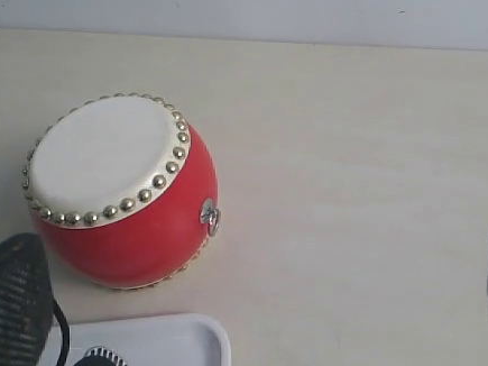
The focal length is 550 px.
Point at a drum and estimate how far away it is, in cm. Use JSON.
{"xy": [120, 177], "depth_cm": 37.7}
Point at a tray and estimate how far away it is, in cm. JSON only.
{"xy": [177, 355], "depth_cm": 39.1}
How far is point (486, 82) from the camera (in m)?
0.53
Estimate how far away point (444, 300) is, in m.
0.39
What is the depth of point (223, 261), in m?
0.44
